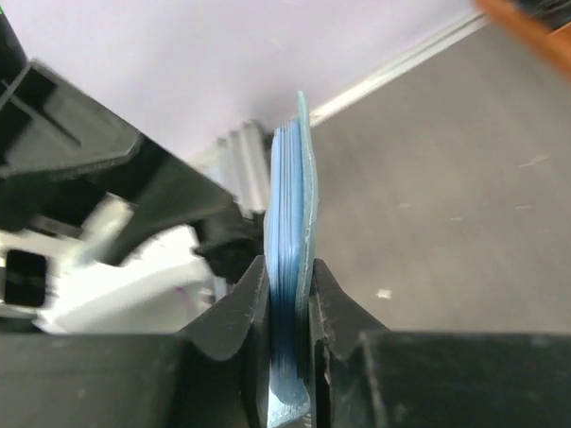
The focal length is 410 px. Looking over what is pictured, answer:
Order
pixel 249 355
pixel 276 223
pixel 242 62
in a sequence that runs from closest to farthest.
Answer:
pixel 249 355 < pixel 276 223 < pixel 242 62

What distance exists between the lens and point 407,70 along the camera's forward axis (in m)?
0.627

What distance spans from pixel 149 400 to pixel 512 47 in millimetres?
658

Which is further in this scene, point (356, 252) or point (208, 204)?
point (356, 252)

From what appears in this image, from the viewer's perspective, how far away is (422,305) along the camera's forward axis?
465mm

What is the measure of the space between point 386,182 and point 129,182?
365 mm

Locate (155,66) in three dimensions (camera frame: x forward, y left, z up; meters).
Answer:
(0.652, 0.205, 0.234)

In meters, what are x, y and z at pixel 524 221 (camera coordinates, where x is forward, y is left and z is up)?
(0.447, -0.267, -0.009)

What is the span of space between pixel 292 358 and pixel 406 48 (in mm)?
716

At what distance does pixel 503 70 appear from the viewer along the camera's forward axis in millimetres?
543

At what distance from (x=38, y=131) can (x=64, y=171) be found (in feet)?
0.097

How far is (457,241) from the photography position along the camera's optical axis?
475 millimetres

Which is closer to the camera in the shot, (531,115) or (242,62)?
(531,115)

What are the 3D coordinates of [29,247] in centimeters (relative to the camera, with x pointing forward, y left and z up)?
(28.9, 17.9, -2.3)

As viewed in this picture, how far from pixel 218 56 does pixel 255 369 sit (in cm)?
65.5

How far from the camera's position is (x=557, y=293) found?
401 millimetres

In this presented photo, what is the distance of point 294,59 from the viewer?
0.692 metres

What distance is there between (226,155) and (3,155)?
54.7 centimetres

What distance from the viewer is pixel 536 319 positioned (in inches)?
15.77

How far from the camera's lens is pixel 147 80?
66.9 cm

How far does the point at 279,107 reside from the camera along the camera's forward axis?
2.512 feet

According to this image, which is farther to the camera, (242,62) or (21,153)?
(242,62)

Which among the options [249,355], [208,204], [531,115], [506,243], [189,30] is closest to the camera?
[249,355]
